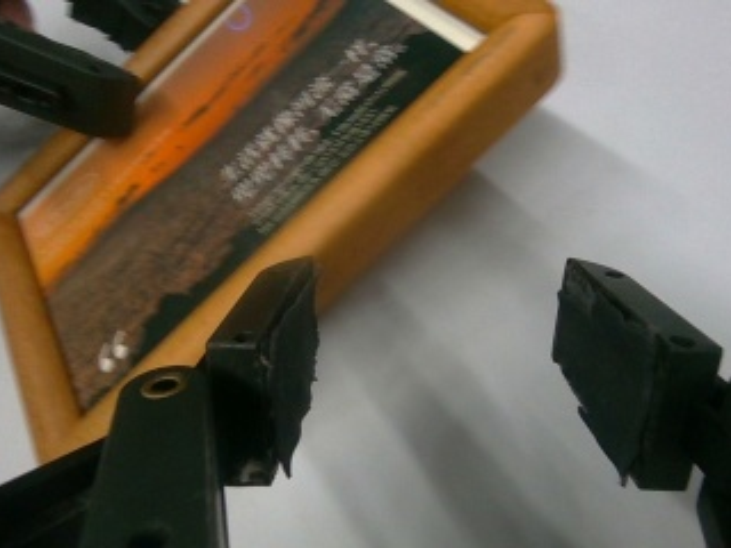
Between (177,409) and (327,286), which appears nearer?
(177,409)

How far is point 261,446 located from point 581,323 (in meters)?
0.06

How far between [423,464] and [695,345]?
8.1 cm

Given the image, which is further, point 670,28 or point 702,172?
point 670,28

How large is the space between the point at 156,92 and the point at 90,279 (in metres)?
0.07

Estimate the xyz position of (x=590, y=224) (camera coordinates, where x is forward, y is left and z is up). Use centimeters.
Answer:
(15.1, -7.0, 1.5)

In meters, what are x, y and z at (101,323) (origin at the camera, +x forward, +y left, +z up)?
(0.142, 0.074, -0.014)

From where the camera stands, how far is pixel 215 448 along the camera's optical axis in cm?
6.0

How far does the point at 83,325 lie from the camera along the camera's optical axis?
0.474 feet

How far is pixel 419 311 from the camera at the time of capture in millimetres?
150

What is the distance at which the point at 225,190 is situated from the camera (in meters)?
0.14

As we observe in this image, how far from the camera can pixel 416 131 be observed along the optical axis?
0.12 metres

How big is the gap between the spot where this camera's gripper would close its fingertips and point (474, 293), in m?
0.04

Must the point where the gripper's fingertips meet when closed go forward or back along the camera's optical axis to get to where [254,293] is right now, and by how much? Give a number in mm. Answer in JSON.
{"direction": "back", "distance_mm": 25}

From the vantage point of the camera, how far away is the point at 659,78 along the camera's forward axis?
0.571 feet

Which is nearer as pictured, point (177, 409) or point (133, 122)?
point (177, 409)

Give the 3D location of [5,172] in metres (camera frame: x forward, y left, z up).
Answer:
(0.232, 0.164, 0.046)

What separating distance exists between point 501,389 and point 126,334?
0.335ft

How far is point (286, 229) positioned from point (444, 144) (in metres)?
0.04

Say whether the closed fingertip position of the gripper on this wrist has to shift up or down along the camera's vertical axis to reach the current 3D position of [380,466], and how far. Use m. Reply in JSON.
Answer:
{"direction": "down", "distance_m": 0.044}

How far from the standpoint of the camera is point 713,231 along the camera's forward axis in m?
0.14

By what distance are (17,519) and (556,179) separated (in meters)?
0.16

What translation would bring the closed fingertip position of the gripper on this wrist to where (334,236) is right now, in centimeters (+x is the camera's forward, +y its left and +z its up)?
(0.4, 2.1, 1.5)

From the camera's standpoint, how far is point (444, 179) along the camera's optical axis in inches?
4.97

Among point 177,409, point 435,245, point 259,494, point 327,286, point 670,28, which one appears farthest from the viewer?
point 670,28

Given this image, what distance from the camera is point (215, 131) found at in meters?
0.15

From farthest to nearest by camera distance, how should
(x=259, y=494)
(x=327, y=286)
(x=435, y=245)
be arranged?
(x=435, y=245), (x=259, y=494), (x=327, y=286)
